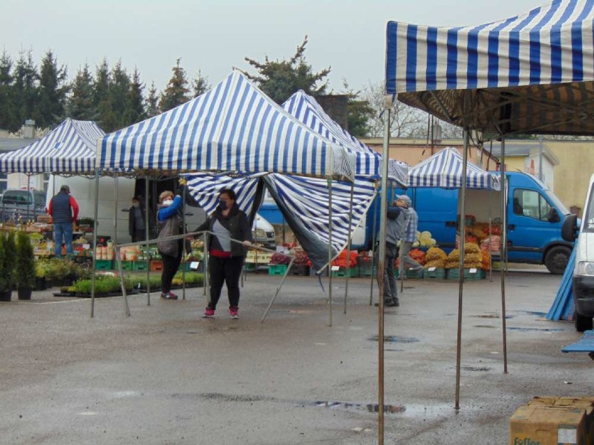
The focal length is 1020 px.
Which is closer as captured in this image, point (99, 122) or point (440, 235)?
point (440, 235)

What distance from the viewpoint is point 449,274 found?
26875mm

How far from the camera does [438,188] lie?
1187 inches

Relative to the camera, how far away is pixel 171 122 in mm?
14977

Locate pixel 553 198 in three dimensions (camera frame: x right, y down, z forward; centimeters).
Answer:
(746, -71, 2961)

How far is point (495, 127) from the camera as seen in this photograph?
10.1 m

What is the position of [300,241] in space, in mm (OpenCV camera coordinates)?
(54, 326, 17594)

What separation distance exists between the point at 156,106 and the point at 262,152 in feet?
205

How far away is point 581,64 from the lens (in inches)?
252

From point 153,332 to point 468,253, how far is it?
15242 millimetres

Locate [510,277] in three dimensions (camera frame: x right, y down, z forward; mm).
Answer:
(5968, 1538, 28391)

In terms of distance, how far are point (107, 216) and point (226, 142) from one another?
18.9 metres

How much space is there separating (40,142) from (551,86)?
886 inches

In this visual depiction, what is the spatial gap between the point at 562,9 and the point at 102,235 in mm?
25563

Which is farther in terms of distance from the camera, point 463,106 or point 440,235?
point 440,235

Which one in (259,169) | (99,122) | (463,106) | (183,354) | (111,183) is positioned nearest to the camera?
(463,106)

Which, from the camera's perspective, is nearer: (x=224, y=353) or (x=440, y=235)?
(x=224, y=353)

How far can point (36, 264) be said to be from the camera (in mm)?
20078

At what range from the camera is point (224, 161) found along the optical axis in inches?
563

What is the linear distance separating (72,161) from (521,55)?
73.6 ft

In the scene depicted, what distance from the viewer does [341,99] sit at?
47.2 m

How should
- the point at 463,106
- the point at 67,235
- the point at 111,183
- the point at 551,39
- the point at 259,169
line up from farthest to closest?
the point at 111,183, the point at 67,235, the point at 259,169, the point at 463,106, the point at 551,39

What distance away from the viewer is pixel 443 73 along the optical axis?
6809mm
